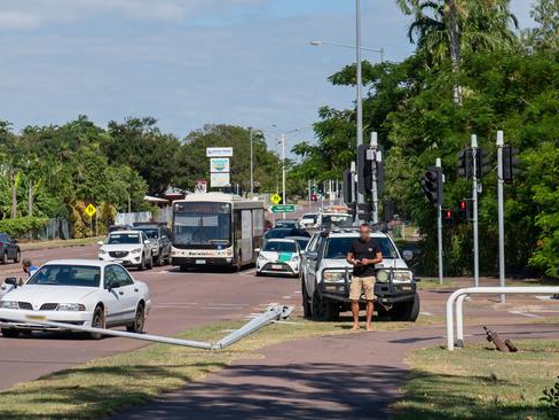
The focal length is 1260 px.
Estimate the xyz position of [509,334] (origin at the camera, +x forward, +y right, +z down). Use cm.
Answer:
(2194, 399, 216)

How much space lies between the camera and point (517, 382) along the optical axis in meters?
14.0

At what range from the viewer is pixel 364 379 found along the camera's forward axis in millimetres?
14858

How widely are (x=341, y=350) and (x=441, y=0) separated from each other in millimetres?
44839

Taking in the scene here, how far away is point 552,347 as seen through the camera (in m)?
18.7

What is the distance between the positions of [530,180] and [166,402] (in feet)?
101

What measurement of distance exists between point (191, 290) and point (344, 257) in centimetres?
1515

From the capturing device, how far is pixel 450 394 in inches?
507

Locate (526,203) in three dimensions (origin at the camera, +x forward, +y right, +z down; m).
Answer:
(43.11, 8.41, -0.21)

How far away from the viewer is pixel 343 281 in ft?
79.8

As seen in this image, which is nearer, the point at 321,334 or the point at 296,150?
the point at 321,334

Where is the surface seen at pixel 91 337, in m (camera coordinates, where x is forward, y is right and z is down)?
(22.36, -3.35, 2.27)

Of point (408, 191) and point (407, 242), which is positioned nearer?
point (408, 191)

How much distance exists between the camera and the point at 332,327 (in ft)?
76.0

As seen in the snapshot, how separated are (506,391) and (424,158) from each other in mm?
36022

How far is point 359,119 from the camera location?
145ft

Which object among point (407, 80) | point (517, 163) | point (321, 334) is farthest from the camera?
point (407, 80)

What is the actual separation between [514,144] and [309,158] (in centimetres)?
2976

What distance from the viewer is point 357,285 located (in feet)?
74.5

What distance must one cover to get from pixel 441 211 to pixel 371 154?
7.94 meters

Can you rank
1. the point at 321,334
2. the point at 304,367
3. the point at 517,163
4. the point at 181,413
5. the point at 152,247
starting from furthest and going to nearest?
the point at 152,247, the point at 517,163, the point at 321,334, the point at 304,367, the point at 181,413

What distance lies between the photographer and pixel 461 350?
18.4 meters

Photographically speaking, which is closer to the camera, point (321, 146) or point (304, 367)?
point (304, 367)
